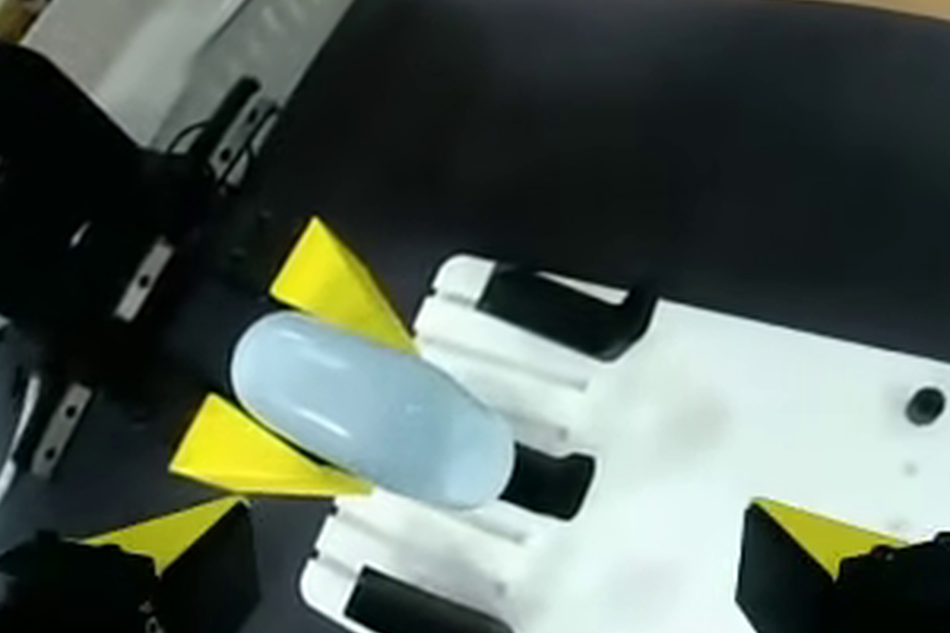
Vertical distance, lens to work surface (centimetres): 23.3
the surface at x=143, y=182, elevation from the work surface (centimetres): 13.1
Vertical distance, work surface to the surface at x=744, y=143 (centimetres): 0.0
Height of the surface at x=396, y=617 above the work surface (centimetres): 2.6
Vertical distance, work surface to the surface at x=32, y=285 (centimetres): 14.3
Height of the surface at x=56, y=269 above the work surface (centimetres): 14.0
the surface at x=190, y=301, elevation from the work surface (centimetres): 11.1
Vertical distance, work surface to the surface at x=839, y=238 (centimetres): 0.0
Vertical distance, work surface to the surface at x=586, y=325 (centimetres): 2.3
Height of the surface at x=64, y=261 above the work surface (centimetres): 13.9
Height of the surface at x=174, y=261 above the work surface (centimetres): 11.4
